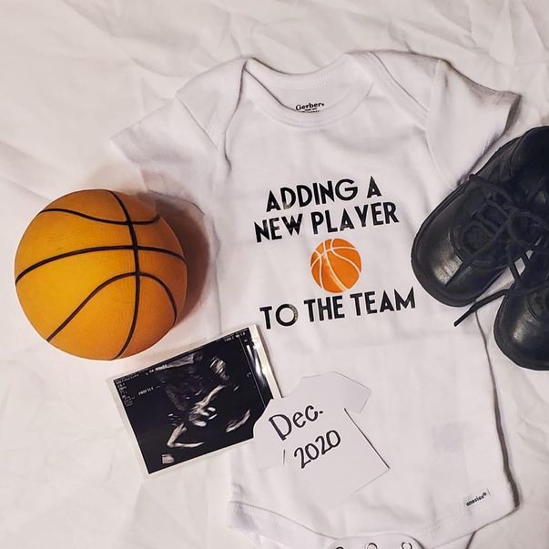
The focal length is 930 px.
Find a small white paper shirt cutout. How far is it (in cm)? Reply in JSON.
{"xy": [319, 439], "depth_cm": 60.3}
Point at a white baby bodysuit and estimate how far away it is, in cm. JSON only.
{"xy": [345, 307], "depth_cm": 59.8}
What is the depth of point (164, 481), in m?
0.621
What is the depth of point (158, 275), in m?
0.551
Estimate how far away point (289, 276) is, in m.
0.600
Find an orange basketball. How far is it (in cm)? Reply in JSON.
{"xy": [101, 275], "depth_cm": 53.4}
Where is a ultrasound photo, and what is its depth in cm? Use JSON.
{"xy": [198, 399], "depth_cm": 60.4}
